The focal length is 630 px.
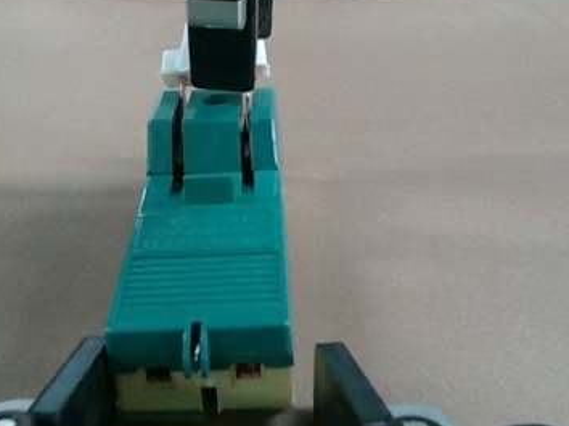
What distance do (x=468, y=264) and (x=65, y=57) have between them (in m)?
0.294

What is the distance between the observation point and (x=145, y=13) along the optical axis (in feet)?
1.563

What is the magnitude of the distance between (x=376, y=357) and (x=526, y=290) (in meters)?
0.058

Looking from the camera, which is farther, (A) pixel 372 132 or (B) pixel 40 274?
(A) pixel 372 132

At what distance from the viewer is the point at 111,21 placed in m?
0.458

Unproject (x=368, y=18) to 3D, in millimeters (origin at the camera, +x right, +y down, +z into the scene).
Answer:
(64, -148, 467)

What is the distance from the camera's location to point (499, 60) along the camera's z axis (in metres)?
0.382

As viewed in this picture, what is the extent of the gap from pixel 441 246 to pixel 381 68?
0.601 feet

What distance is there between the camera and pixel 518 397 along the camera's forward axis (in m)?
0.162

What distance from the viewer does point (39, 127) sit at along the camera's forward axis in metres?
0.298

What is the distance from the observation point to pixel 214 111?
19.8cm

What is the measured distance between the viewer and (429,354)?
0.573 feet

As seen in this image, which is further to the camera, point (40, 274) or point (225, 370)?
point (40, 274)

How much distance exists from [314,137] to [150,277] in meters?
0.150

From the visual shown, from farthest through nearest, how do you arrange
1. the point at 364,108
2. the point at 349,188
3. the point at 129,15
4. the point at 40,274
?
the point at 129,15, the point at 364,108, the point at 349,188, the point at 40,274

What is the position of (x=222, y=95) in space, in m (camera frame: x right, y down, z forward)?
(-0.021, -0.040, 0.208)

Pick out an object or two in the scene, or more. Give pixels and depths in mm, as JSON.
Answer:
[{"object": "load switch", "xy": [206, 285], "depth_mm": 155}]

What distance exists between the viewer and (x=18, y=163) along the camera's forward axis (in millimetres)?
267
